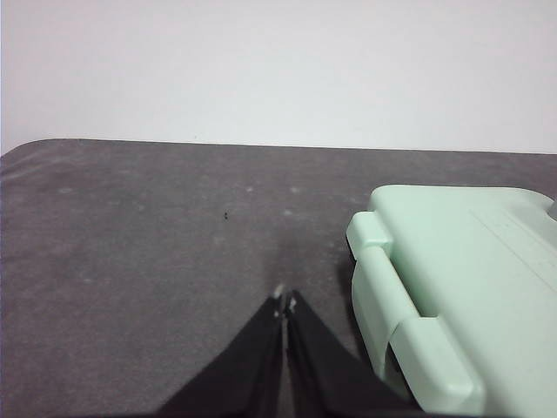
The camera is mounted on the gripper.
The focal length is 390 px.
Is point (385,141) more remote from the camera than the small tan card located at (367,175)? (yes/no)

Can't see any small tan card

